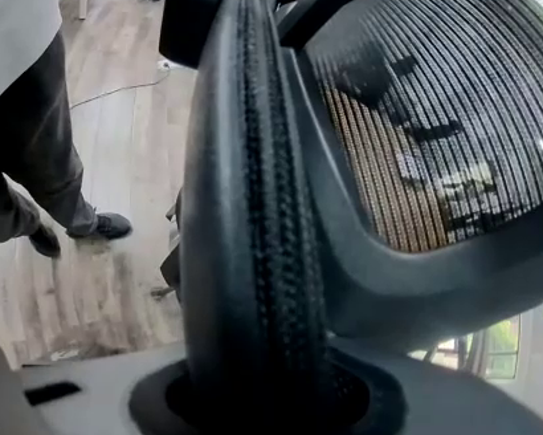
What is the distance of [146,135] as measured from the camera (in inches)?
41.27

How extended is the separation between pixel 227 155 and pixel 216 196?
0.56 inches

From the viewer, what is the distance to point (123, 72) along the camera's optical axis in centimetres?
105.7

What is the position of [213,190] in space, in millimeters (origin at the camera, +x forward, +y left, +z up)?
(65, 19, 9)

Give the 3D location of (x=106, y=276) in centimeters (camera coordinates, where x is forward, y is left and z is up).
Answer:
(75.4, 76.7, -26.0)

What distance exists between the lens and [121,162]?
36.70 inches

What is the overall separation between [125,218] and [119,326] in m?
0.519

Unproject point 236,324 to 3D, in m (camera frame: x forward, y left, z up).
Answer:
(0.059, 0.012, -0.034)

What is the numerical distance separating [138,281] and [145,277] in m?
0.037

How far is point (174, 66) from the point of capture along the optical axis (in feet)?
4.193

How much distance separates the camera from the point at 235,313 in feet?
0.196

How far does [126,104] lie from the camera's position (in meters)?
1.025

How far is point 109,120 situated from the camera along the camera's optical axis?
94.3 cm

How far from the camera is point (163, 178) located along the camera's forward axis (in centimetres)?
104.2

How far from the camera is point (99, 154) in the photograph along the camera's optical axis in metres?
0.876

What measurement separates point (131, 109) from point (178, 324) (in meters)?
1.284

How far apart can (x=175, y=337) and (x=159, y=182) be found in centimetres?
81.6

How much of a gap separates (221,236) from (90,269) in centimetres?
107.4
